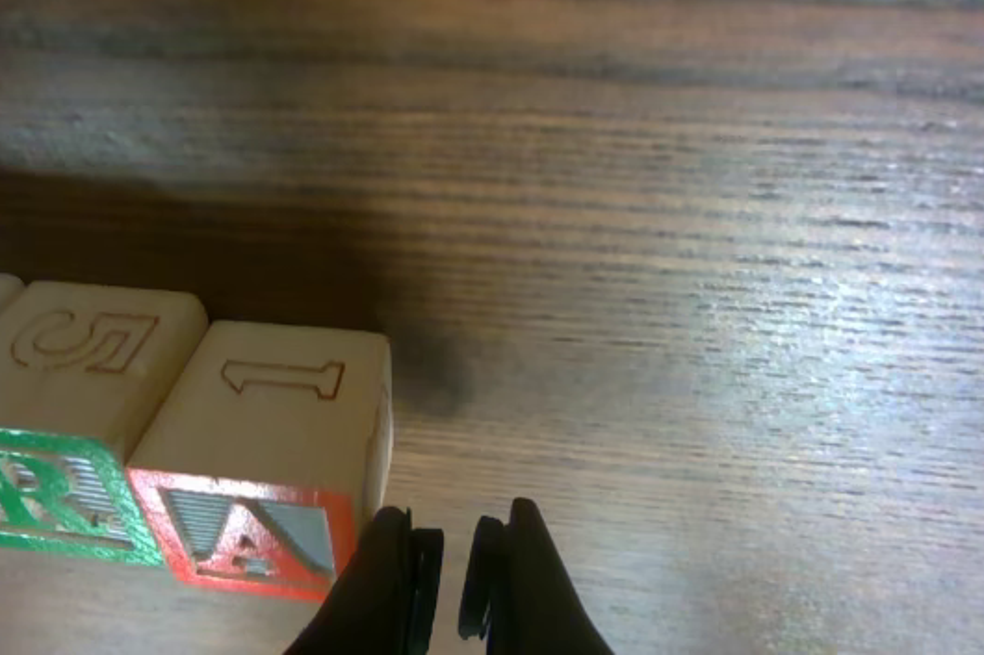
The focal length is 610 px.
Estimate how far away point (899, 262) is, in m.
0.08
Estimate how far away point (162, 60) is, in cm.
7.5
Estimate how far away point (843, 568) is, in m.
0.12
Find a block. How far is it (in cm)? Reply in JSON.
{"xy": [23, 425], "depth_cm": 7.4}
